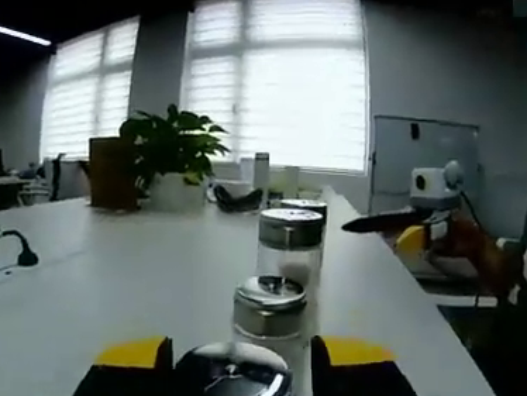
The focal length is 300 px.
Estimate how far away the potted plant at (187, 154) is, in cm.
105.7
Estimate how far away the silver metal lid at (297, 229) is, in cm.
25.3
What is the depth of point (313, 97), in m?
2.399
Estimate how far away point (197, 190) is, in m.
1.019
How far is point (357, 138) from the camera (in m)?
2.324
